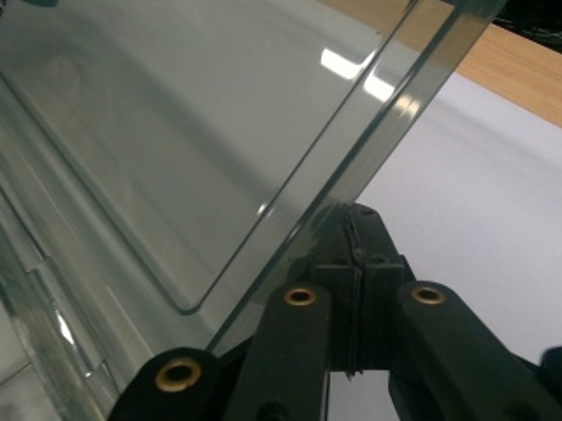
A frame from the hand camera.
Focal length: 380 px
| the surface at (380,339) depth from viewpoint | 0.077 m |
| the surface at (459,337) depth estimate | 0.059 m |
| the surface at (446,144) z distance from camera | 0.165 m |
| the surface at (383,174) / the surface at (380,339) distance | 0.092 m |
| shallower of the surface at (327,337) and the surface at (383,174) | the surface at (327,337) |
| camera-to-surface at (508,356) distance | 0.054 m |
| the surface at (322,271) depth | 0.079 m |
